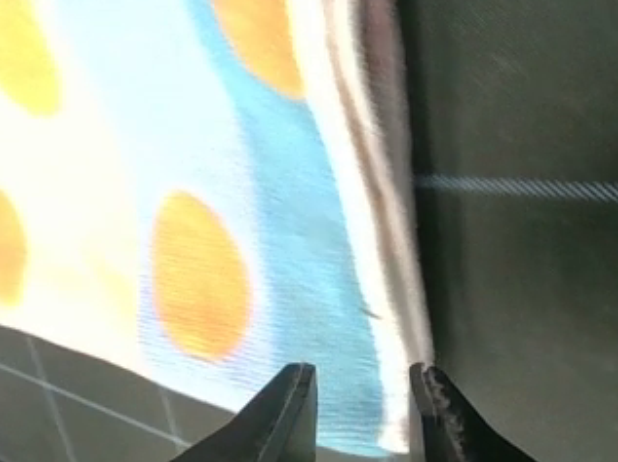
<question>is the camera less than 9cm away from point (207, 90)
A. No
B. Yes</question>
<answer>A</answer>
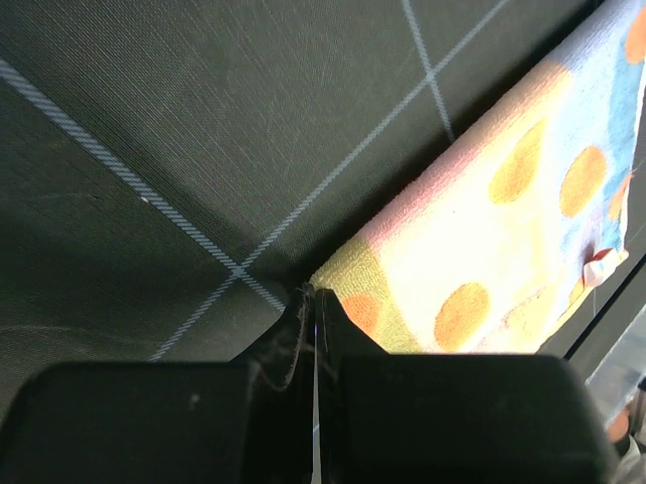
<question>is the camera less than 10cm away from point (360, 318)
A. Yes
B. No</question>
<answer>B</answer>
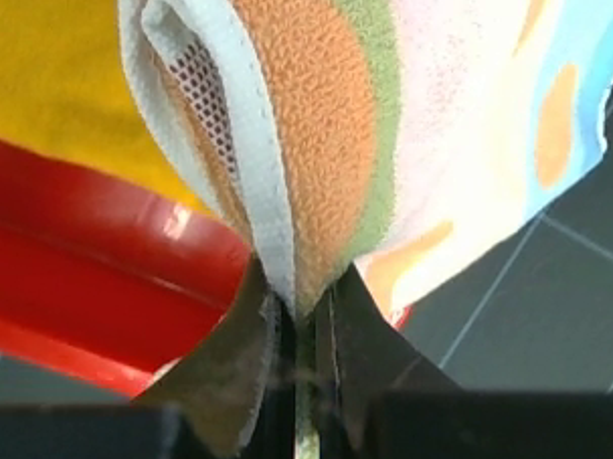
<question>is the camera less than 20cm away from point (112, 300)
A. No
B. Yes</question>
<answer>A</answer>
